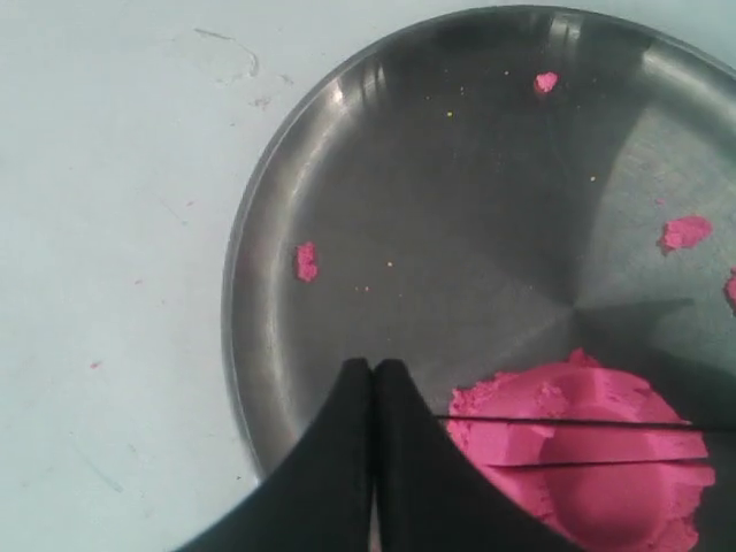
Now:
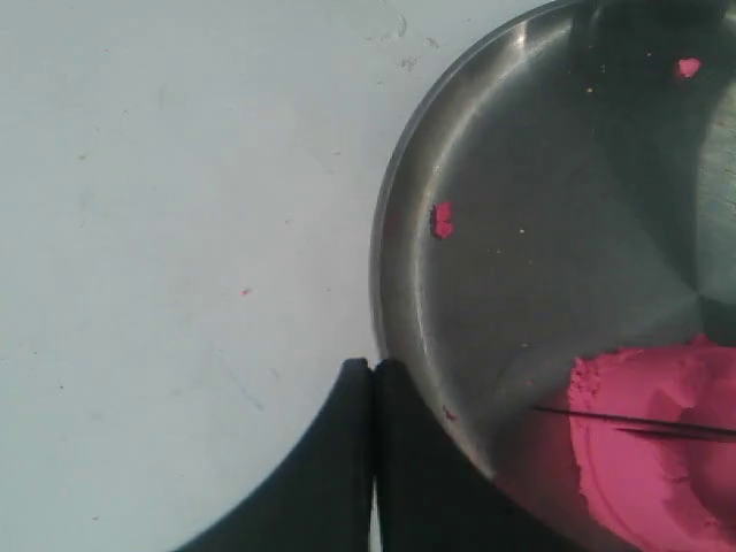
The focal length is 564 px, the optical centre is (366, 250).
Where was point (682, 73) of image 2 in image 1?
[541, 88]
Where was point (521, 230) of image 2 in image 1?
[389, 263]
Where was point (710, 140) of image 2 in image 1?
[573, 151]
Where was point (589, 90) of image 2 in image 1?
[449, 114]
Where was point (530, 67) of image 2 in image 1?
[386, 95]
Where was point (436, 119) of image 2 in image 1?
[288, 156]
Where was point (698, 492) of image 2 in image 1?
[568, 527]
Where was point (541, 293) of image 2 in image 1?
[411, 326]
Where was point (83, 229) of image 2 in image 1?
out of view
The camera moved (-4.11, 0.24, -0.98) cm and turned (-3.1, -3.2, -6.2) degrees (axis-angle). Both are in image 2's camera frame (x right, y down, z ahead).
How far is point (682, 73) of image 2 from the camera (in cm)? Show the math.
Same point in image 1: (541, 88)
Lens distortion: small
With the camera's turn undone = (541, 88) rotated by (3.1, 3.2, 6.2) degrees = (598, 73)
Shift in x = 598 - 682 = -84 px
Pixels from centre = 598 - 366 = 232 px
Depth = (focal length * move right - pixels from centre * move ahead) / shift = (564 * (-4.11) - 232 * (-0.98)) / (-84) = (-2318.04 - (-227.36)) / (-84) = -2090.68 / (-84) = 24.9 cm
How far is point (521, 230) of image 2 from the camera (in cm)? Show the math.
Same point in image 1: (389, 263)
Lens distortion: small
With the camera's turn undone = (389, 263) rotated by (3.1, 3.2, 6.2) degrees = (421, 237)
Shift in x = 421 - 521 = -100 px
Pixels from centre = 421 - 366 = 55 px
Depth = (focal length * move right - pixels from centre * move ahead) / shift = (564 * (-4.11) - 55 * (-0.98)) / (-100) = (-2318.04 - (-53.9)) / (-100) = -2264.14 / (-100) = 22.6 cm
